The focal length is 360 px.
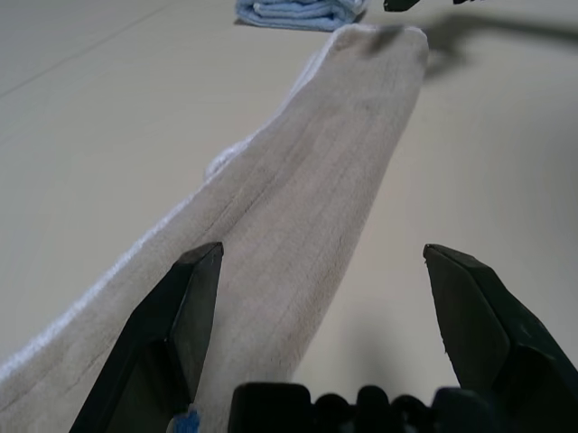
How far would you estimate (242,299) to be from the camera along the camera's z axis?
0.197 meters

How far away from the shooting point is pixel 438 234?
222 millimetres

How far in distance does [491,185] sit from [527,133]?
8.0 centimetres

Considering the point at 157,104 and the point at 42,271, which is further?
the point at 157,104

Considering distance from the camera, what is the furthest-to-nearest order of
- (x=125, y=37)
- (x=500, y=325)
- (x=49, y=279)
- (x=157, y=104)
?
(x=125, y=37)
(x=157, y=104)
(x=49, y=279)
(x=500, y=325)

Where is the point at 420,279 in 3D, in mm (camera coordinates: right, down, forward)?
(74, 34, 201)

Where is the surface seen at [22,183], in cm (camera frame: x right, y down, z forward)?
(-21.7, -2.9, 28.7)

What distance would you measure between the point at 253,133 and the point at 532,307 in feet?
0.773

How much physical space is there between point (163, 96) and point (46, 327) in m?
0.256

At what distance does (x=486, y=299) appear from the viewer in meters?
0.083

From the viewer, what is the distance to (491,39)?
1.357ft

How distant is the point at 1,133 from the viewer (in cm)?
34.3

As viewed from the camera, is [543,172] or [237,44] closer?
[543,172]

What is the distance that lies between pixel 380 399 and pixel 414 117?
295 mm

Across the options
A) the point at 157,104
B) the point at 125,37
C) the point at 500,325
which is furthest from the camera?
the point at 125,37

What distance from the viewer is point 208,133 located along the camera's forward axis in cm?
31.6

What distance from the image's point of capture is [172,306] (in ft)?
0.272

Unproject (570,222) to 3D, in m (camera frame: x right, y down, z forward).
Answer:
(0.177, 0.002, 0.222)

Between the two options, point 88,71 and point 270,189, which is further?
point 88,71

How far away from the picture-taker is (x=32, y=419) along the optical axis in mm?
163

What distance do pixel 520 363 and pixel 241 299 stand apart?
148 mm

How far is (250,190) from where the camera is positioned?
25.8cm

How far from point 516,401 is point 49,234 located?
0.275 meters
